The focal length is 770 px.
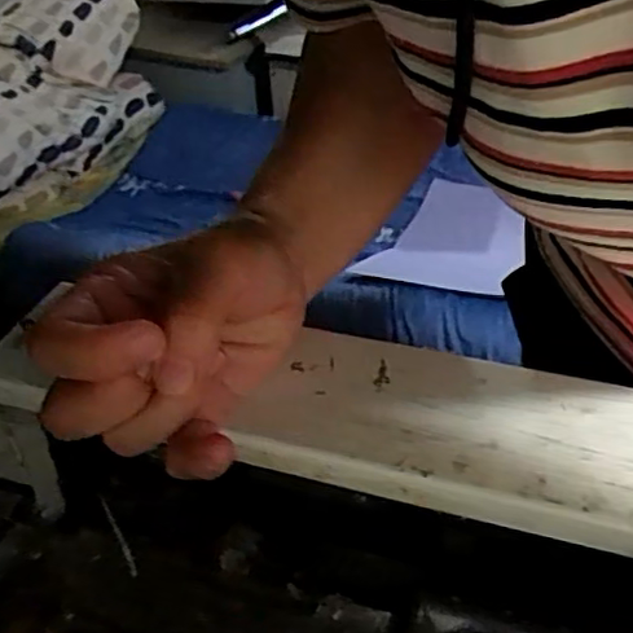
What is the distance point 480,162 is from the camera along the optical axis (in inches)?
11.60

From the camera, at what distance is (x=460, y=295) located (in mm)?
1250

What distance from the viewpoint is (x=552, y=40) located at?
0.714ft

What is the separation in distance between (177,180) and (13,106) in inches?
15.36

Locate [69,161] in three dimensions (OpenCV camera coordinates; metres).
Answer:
(-0.564, -0.352, 1.765)

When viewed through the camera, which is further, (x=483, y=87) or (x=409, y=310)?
(x=409, y=310)

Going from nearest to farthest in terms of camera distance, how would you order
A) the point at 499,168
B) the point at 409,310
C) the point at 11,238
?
the point at 499,168, the point at 409,310, the point at 11,238

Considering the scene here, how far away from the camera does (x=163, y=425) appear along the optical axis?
10.59 inches

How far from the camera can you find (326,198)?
0.351 metres

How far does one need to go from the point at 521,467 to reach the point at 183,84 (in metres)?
1.824

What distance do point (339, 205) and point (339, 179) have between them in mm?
12

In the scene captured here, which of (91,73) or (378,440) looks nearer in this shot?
(378,440)

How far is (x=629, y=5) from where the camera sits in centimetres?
20.0

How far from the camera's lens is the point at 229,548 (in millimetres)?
372

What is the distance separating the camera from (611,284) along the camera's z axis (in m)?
0.416

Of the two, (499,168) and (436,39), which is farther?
(499,168)

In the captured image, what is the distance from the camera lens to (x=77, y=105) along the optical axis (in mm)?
1644

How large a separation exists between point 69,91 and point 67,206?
0.250 metres

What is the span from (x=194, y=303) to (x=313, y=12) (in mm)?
187

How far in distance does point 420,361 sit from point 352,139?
0.108 m

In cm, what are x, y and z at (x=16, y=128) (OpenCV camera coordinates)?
(-59.1, -36.8, 152.4)

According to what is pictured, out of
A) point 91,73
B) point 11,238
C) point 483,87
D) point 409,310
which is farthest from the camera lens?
point 91,73

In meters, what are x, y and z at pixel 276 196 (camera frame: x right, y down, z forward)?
(-0.018, -0.053, 0.343)
